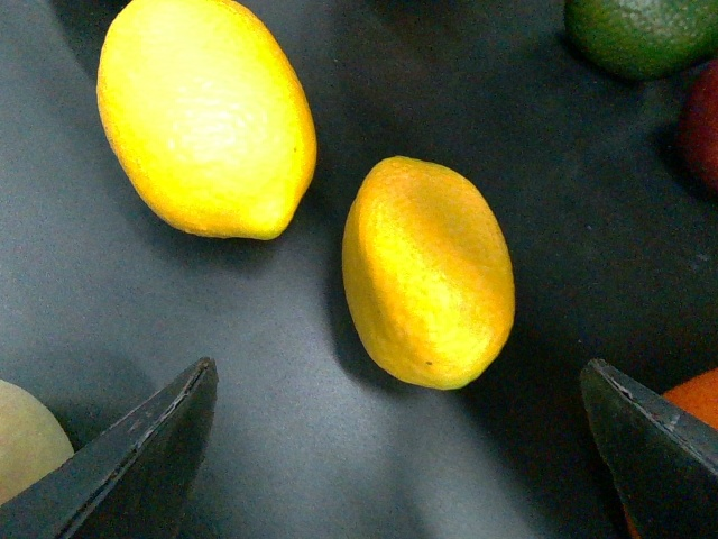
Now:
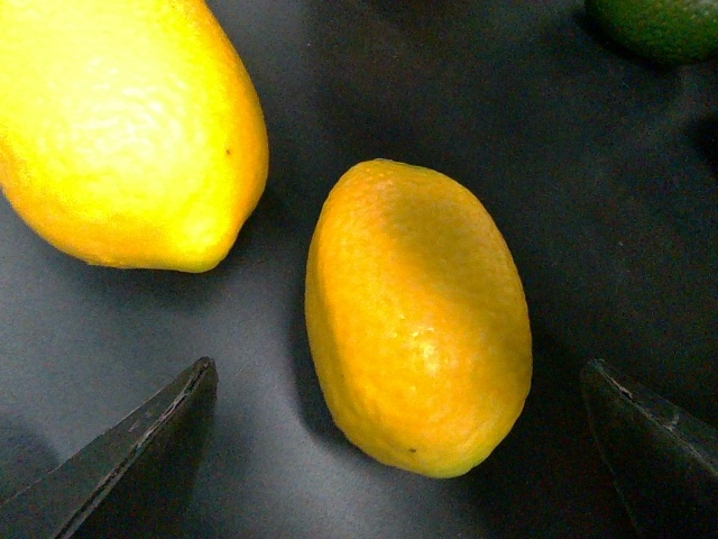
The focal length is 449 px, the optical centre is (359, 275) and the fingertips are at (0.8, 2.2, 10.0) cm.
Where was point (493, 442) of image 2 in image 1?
[486, 360]
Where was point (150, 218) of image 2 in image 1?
[241, 197]
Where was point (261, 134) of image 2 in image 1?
[314, 136]
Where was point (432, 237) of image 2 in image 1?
[444, 213]
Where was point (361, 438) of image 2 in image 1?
[390, 359]
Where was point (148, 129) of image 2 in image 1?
[244, 133]
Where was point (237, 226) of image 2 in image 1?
[296, 204]
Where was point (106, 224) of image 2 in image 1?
[208, 201]
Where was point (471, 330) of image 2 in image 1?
[471, 278]
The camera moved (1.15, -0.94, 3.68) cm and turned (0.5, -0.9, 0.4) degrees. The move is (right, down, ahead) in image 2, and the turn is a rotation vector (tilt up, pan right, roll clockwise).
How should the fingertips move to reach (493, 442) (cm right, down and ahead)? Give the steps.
Match in image 1: (486, 360)
Lens distortion: small
With the camera's turn undone = (486, 360) rotated by (-0.5, 0.9, -0.4) degrees = (494, 364)
Disparity in y = 364 - 442 = -78 px
Pixels from centre = 364 - 275 = 89 px
Depth = (focal length · move down - pixels from centre · move ahead) / disparity = (449 · (-0.94) - 89 · 3.68) / (-78) = (-422.06 - 327.52) / (-78) = -749.58 / (-78) = 9.6 cm
Right of the camera = (x - centre x) · depth / focal length = (493 - 359) · 9.6 / 449 = 2.9 cm
Down from the camera = (y - centre y) · depth / focal length = (442 - 275) · 9.6 / 449 = 3.6 cm
From the fingertips = (right, down, depth) - fingertips = (2.9, 3.6, 9.6) - (0.8, 2.2, 10.0) = (2.1, 1.4, -0.4) cm
Would the fingertips close on that exact spot? maybe
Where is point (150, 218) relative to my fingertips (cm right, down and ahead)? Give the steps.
Match in image 1: (241, 197)
Lens distortion: small
With the camera's turn undone = (241, 197) rotated by (-0.5, 0.9, -0.4) degrees = (248, 202)
Disparity in x = 248 - 150 = 98 px
Pixels from centre = 248 - 359 = -111 px
Depth = (focal length · move right - pixels from centre · move ahead) / disparity = (449 · 1.15 - (-111) · 3.68) / 98 = (516.35 - (-408.48)) / 98 = 924.83 / 98 = 9.4 cm
Right of the camera = (x - centre x) · depth / focal length = (150 - 359) · 9.4 / 449 = -4.4 cm
Down from the camera = (y - centre y) · depth / focal length = (218 - 275) · 9.4 / 449 = -1.2 cm
From the fingertips = (right, down, depth) - fingertips = (-4.4, -1.2, 9.4) - (0.8, 2.2, 10.0) = (-5.2, -3.4, -0.6) cm
Would the fingertips close on that exact spot? no
